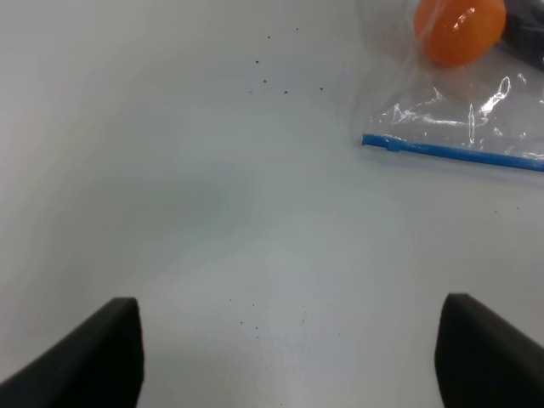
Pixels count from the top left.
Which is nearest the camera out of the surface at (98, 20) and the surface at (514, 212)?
The surface at (514, 212)
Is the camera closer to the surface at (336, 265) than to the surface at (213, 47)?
Yes
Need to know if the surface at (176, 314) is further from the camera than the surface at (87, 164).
No
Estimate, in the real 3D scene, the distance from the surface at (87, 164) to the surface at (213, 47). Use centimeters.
Around 17.0 cm
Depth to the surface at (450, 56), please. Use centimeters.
Around 51.1 cm
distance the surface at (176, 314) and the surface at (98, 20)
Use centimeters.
Around 31.0 cm
